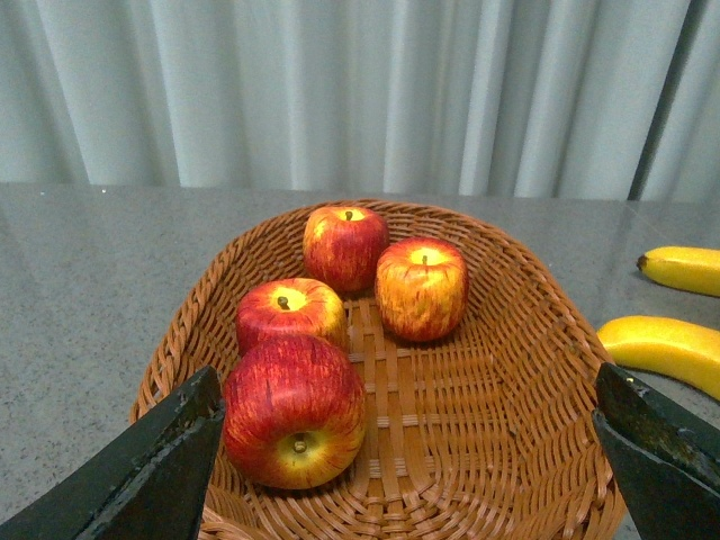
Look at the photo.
Tell me the distance from the camera to the brown wicker basket seen at (529, 327).
(A) 29.2 cm (B) 10.0 cm (C) 5.9 cm (D) 17.1 cm
A
Estimate the distance between the camera and the spot at (678, 383).
(A) 61.7 cm (B) 31.5 cm
B
Depth of the spot at (673, 188) from the viewer?
(A) 41.7 cm (B) 27.0 cm (C) 64.4 cm
C
The spot at (33, 496) vs the spot at (619, 437): is the first one nearer the camera?
(A) No (B) Yes
A
